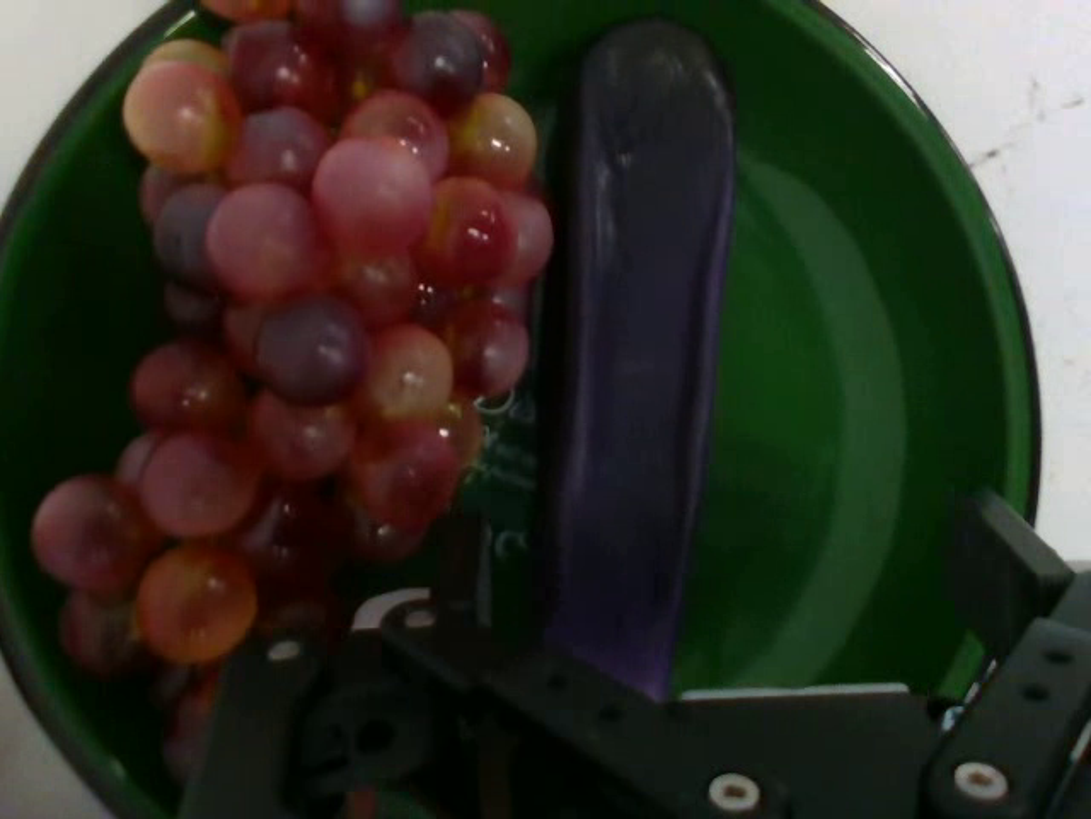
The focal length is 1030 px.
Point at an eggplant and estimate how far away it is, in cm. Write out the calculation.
Pixel: (636, 343)
Opposite edges: (546, 348), (716, 366)
Span in pixels = √((716 - 546)² + (366 - 348)²) = 171 px
Physical span ≈ 3.7 cm
Distance = focal length · physical span / span in pixels = 1030 · 3.7 / 171 = 22.3 cm
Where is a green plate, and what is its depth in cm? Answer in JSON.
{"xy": [887, 427], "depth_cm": 24.1}
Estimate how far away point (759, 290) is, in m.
0.249
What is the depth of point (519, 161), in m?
0.217
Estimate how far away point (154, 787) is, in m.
0.196
